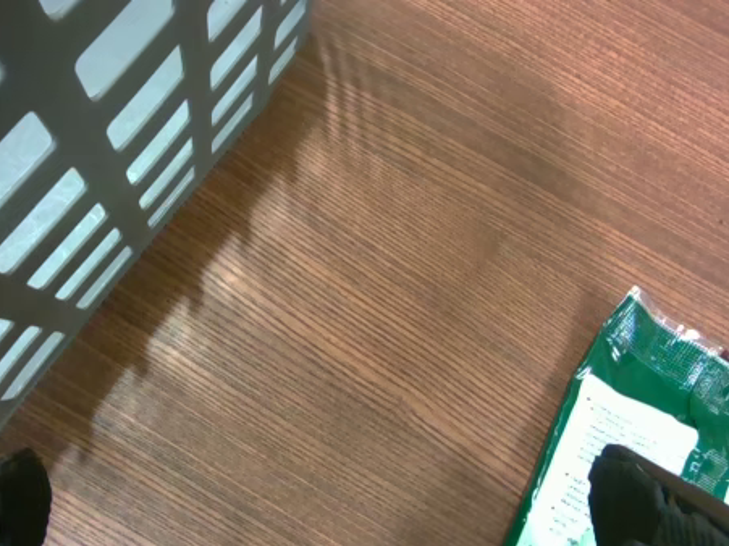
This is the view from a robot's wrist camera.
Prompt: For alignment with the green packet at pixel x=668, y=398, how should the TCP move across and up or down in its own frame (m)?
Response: right 0.153 / down 0.072

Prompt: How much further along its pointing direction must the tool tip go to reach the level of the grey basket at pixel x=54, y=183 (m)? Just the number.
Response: 0.040

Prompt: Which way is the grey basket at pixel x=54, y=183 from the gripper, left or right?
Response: left

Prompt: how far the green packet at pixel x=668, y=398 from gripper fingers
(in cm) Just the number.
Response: 20.5

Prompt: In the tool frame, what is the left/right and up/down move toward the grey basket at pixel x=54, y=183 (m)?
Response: left 0.057 / up 0.044

